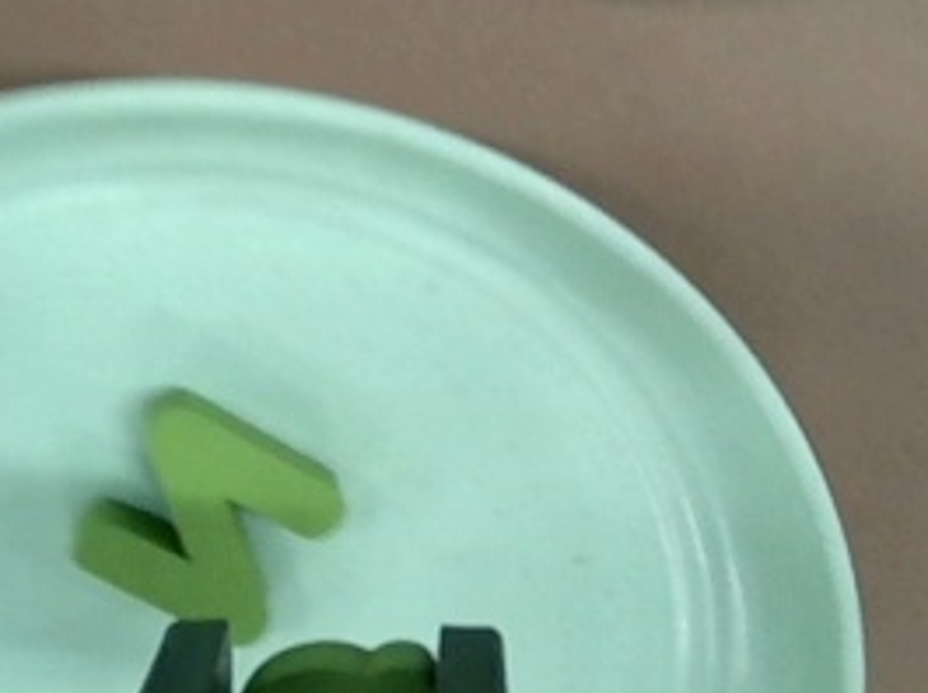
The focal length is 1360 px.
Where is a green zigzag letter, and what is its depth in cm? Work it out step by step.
Position in the image: (190, 565)
Edges: (162, 605), (260, 432)
Size in the image = sqrt((260 - 162)^2 + (605 - 432)^2) = 199 px
True size ≈ 2.9 cm
Distance = focal length * true size / size in the image = 1360 * 2.9 / 199 = 19.8 cm
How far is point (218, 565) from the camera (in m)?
0.195
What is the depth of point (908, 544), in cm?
22.0
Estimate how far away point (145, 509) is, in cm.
19.9
